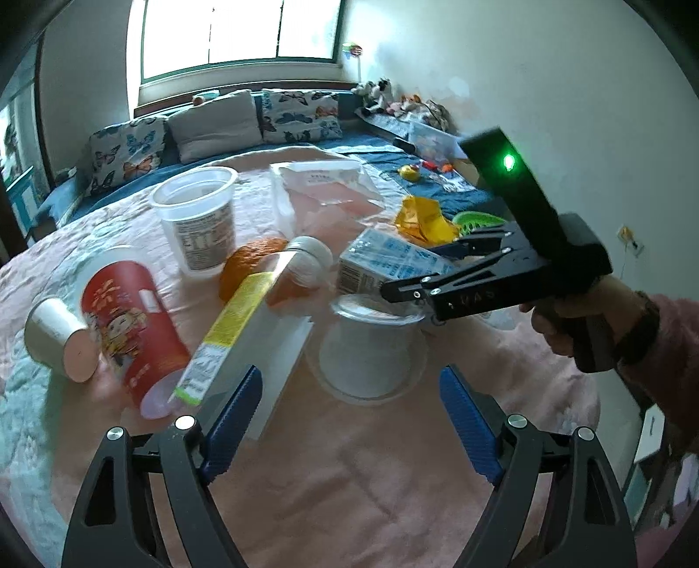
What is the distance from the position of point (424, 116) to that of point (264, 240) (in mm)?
1873

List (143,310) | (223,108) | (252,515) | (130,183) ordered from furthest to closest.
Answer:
(223,108) > (130,183) > (143,310) > (252,515)

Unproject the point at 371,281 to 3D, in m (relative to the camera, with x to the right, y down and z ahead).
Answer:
(0.019, -0.013, 0.221)

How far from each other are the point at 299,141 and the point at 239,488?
191.2 centimetres

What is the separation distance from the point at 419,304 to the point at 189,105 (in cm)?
205.6

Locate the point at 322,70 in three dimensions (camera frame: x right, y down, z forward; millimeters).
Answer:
(-276, -2347, 2038)

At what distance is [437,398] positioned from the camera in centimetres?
19.0

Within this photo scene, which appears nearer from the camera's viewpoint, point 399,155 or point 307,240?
point 307,240

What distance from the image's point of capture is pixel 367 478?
0.145 meters

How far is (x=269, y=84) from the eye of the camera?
166.6 centimetres

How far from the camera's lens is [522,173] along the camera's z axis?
11.2 centimetres

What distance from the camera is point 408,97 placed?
1680 millimetres

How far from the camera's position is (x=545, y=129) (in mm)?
990

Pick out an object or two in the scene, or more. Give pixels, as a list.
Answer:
- bright window (239, 35)
- tub (366, 349)

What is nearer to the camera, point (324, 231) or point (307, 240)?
point (307, 240)

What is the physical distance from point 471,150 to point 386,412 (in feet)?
0.585

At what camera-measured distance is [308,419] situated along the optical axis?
6.70 inches

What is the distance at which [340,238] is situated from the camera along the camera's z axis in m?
0.312
